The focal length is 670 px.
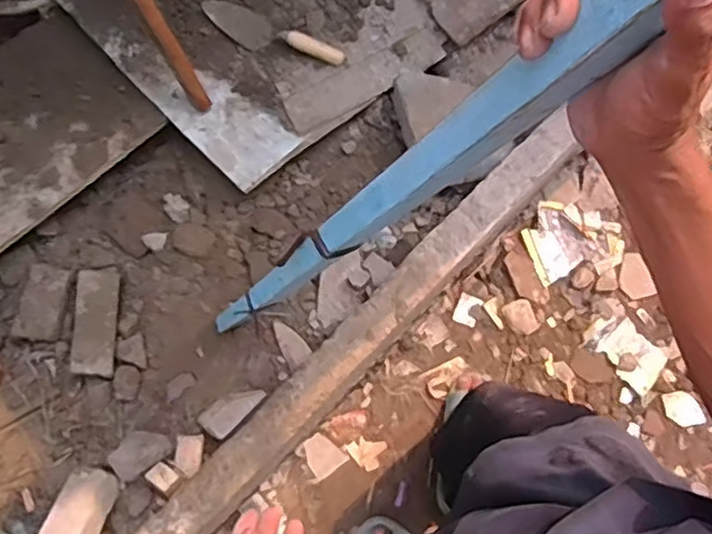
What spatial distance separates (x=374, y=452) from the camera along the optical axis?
1.477 meters

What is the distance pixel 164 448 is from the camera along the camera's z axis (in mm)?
1261

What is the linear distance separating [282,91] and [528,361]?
0.820 meters

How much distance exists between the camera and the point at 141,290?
138.5cm

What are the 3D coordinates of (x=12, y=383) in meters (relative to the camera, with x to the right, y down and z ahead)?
(-0.667, 0.226, 1.328)

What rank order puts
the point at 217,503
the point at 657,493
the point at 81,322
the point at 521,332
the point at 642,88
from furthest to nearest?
the point at 521,332 → the point at 81,322 → the point at 217,503 → the point at 657,493 → the point at 642,88

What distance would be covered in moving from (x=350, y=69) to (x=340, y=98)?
0.070 metres

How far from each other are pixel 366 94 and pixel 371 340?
1.815 ft

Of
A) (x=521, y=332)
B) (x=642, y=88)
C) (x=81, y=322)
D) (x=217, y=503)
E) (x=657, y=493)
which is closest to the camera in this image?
(x=642, y=88)

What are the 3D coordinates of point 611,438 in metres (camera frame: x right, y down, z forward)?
(0.248, 0.166, 0.647)

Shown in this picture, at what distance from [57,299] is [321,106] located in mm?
667

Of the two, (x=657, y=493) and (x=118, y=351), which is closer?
(x=657, y=493)

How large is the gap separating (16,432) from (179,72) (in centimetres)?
76.3

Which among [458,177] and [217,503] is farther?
[458,177]

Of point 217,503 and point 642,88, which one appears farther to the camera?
point 217,503

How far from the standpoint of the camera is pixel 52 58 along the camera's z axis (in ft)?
4.808

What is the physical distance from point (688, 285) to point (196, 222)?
1.168m

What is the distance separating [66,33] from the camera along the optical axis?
1460 millimetres

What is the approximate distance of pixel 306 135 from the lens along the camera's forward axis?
1.450 meters

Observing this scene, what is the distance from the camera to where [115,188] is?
1.457 meters

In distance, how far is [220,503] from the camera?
1.161 m

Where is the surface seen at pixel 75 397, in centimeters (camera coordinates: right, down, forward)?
(-55.1, 25.6, 134.1)

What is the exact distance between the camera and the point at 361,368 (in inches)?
54.54
